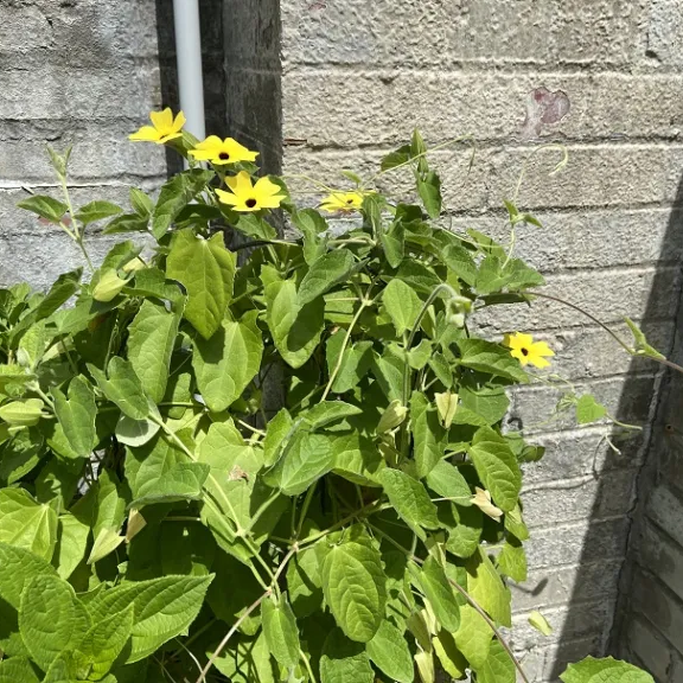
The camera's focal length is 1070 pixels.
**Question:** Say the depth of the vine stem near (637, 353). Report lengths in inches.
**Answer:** 30.6 in

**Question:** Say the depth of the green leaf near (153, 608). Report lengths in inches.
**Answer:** 23.0 in

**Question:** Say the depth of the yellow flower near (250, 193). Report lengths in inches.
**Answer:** 27.8 in

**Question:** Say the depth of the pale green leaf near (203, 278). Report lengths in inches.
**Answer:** 26.3 in

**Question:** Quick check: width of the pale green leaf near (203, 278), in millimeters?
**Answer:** 42 mm

